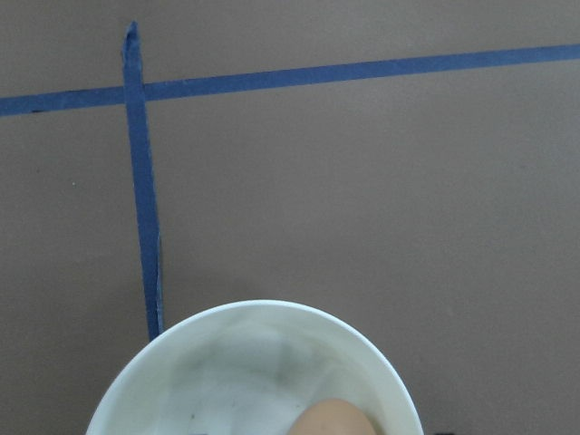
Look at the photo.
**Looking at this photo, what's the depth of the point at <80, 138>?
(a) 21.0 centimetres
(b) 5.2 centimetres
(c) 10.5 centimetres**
a

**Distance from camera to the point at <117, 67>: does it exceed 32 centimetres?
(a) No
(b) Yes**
a

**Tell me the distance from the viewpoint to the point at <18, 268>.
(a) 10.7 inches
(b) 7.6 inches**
b

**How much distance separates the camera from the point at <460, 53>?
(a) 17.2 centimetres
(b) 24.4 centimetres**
b

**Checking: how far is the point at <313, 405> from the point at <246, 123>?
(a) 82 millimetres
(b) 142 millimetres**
b

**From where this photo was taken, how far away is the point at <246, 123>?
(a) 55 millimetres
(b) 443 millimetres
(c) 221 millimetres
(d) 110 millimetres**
c

